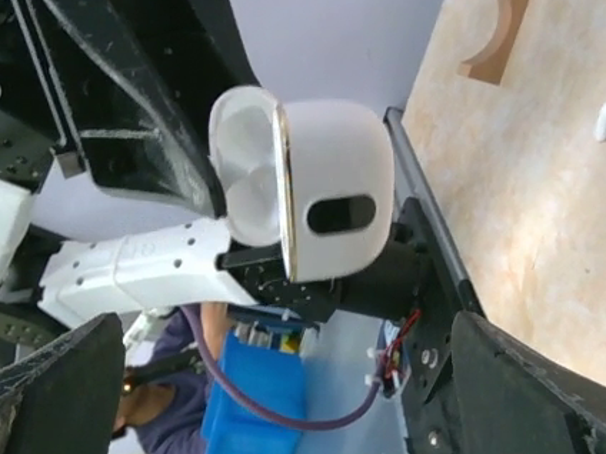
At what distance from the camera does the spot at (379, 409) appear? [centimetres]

approx. 52.5 centimetres

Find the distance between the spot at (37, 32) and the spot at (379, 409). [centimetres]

approx. 41.1 centimetres

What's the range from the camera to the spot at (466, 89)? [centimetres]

approx. 50.5 centimetres

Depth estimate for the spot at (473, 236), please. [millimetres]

approx. 429 millimetres

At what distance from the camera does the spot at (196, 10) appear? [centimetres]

approx. 21.7 centimetres

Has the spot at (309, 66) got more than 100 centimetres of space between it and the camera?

no

